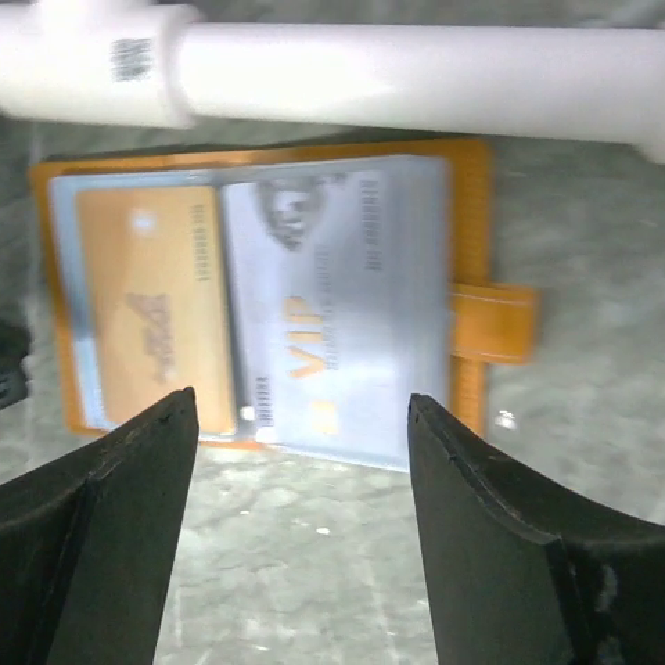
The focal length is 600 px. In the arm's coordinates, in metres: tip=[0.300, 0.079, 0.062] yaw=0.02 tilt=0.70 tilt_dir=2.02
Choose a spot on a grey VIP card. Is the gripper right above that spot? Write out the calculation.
Grey VIP card: pixel (341, 317)
Where the gripper would land: (350, 358)
Offset right in the picture: about -0.003 m
Offset up in the picture: about 0.013 m
Picture right, in the arm's axes = (cos(yaw), sin(yaw)) = (cos(0.02), sin(0.02)) = (1.000, 0.020)
Picture up, in the arm's axes = (-sin(yaw), cos(yaw)) = (-0.020, 1.000)
Move = offset right * picture right + offset up * picture up = -0.003 * (1.000, 0.020) + 0.013 * (-0.020, 1.000) = (-0.003, 0.013) m
New position = tip + move = (0.300, 0.079) + (-0.003, 0.013) = (0.297, 0.092) m
Length of the move = sqrt((-0.003)^2 + 0.013^2) = 0.013 m
Lined up (within 0.02 m)? 0.013 < 0.02, so yes
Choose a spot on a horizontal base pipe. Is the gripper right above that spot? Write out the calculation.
Horizontal base pipe: pixel (417, 63)
Where the gripper would land: (350, 358)
Offset right in the picture: about 0.022 m
Offset up in the picture: about 0.082 m
Picture right, in the arm's axes = (cos(yaw), sin(yaw)) = (cos(0.02), sin(0.02)) = (1.000, 0.020)
Picture up, in the arm's axes = (-sin(yaw), cos(yaw)) = (-0.020, 1.000)
Move = offset right * picture right + offset up * picture up = 0.022 * (1.000, 0.020) + 0.082 * (-0.020, 1.000) = (0.020, 0.082) m
New position = tip + move = (0.300, 0.079) + (0.020, 0.082) = (0.320, 0.161) m
Length of the move = sqrt(0.020^2 + 0.082^2) = 0.084 m
Lined up (within 0.02 m)? 0.084 >= 0.02, so no
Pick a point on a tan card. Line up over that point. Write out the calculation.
Tan card: pixel (147, 305)
Where the gripper would land: (350, 358)
Offset right in the picture: about -0.073 m
Offset up in the picture: about 0.012 m
Picture right, in the arm's axes = (cos(yaw), sin(yaw)) = (cos(0.02), sin(0.02)) = (1.000, 0.020)
Picture up, in the arm's axes = (-sin(yaw), cos(yaw)) = (-0.020, 1.000)
Move = offset right * picture right + offset up * picture up = -0.073 * (1.000, 0.020) + 0.012 * (-0.020, 1.000) = (-0.073, 0.011) m
New position = tip + move = (0.300, 0.079) + (-0.073, 0.011) = (0.227, 0.090) m
Length of the move = sqrt((-0.073)^2 + 0.011^2) = 0.074 m
Lined up before the move (within 0.02 m)? 0.074 >= 0.02, so no
